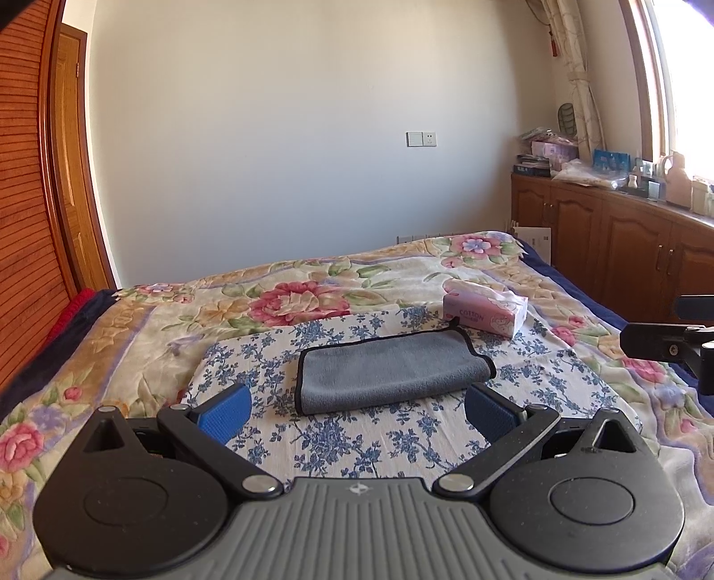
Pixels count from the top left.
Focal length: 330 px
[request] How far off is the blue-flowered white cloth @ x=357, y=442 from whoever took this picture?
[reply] About 39.7 centimetres.
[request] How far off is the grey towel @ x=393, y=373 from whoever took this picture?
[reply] About 50.9 centimetres.
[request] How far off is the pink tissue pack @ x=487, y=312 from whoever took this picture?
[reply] About 59.5 centimetres.
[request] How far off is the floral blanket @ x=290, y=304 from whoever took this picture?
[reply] About 86.0 centimetres.
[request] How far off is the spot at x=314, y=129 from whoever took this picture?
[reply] About 156.6 centimetres.
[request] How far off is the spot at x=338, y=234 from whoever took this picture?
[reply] About 182.9 centimetres.
